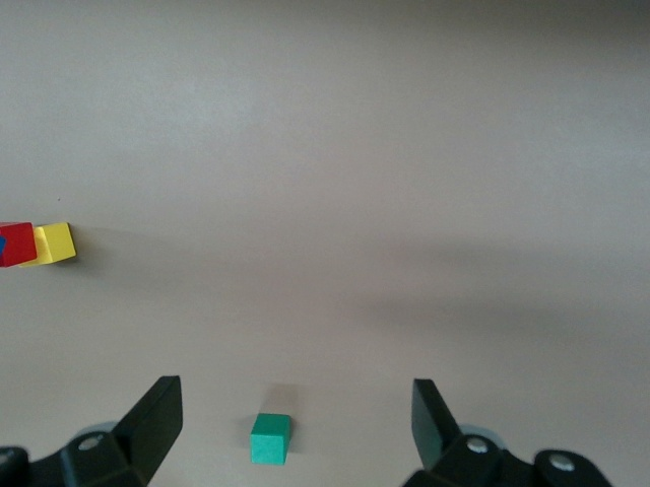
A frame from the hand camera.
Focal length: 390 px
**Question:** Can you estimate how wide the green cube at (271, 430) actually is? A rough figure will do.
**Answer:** 0.05 m.

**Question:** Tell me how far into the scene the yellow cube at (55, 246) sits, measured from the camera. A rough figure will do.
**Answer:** 0.53 m.

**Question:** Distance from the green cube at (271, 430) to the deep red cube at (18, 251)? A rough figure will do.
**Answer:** 0.41 m.

